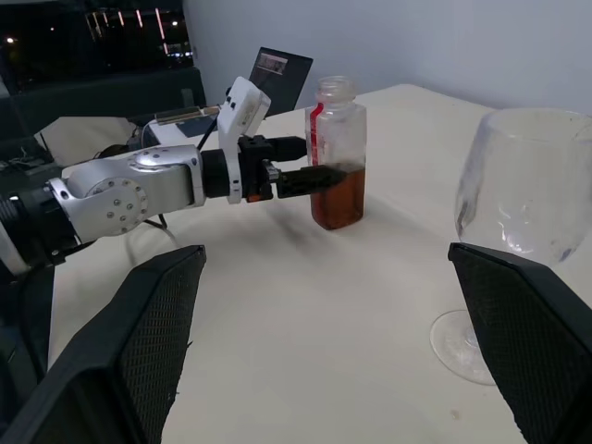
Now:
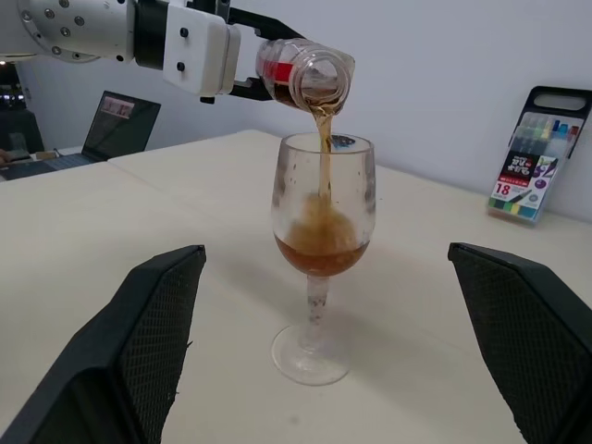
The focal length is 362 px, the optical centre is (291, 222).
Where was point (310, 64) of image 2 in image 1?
moved
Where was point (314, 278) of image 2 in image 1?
hidden
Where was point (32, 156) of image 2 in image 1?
[201, 111]
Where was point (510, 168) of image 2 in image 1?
out of view
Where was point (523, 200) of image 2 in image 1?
out of view
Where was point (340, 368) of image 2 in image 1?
hidden
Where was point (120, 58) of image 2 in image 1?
moved
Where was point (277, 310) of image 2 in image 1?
[437, 292]
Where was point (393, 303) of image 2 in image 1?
hidden
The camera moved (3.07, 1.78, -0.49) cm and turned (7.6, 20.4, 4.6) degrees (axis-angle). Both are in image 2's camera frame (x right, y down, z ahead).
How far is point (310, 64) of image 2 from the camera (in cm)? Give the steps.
Match in image 1: it moved, so can't triangulate
Depth: about 22.0 cm
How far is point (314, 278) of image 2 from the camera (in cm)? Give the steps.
Match in image 1: hidden, so can't triangulate
Depth: about 25.5 cm
